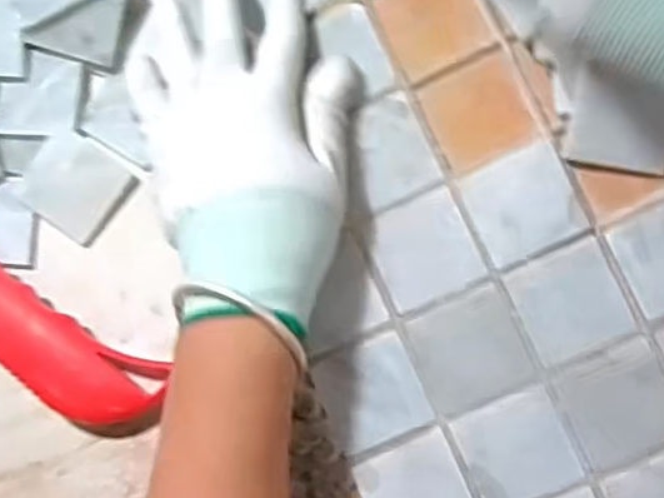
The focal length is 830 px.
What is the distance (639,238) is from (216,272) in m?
0.192

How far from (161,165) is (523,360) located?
0.633ft

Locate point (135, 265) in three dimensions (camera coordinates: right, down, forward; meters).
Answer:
(-0.106, 0.010, 0.463)

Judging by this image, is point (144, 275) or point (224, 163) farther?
point (144, 275)

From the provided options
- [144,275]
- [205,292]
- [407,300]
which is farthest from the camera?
[144,275]

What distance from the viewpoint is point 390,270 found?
400 mm

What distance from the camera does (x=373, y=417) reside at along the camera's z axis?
39.1 cm

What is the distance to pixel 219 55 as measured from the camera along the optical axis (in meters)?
0.412

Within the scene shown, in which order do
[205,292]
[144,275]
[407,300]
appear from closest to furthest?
[205,292] → [407,300] → [144,275]

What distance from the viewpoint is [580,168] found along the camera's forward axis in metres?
0.392

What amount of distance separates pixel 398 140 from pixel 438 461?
154 millimetres

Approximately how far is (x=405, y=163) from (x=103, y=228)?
17.6 centimetres

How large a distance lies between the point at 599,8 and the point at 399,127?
135 millimetres

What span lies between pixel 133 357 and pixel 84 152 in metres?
0.115

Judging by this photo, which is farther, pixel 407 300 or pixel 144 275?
pixel 144 275

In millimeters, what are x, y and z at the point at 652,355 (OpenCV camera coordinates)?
(147, 49, 371)

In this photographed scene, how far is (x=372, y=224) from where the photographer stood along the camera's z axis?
40.4cm

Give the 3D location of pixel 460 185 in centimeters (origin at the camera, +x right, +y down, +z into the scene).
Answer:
(6.2, -2.9, 39.6)

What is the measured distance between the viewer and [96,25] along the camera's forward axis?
1.528ft

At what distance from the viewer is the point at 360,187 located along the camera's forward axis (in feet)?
1.335

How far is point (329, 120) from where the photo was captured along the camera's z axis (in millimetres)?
397

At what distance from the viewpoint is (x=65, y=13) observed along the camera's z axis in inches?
18.41
